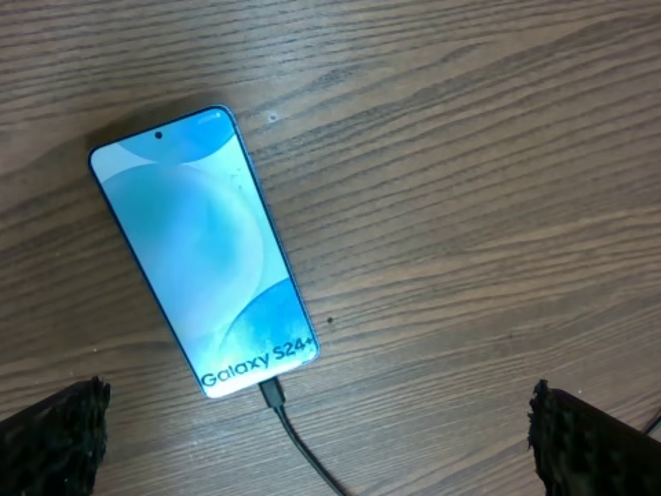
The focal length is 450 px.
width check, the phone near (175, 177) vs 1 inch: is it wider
yes
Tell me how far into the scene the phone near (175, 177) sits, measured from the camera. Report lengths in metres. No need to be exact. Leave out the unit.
0.23
